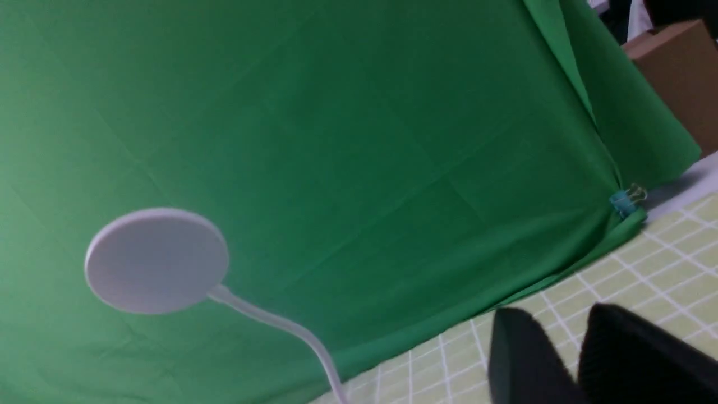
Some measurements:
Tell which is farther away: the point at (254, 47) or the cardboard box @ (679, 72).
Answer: cardboard box @ (679, 72)
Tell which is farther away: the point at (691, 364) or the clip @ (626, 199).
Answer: clip @ (626, 199)
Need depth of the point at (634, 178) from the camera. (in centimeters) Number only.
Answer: 65.9
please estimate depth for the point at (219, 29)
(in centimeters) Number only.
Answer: 59.8
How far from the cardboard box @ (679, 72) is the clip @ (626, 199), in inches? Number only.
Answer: 8.4
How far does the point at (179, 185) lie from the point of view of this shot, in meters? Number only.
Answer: 0.649
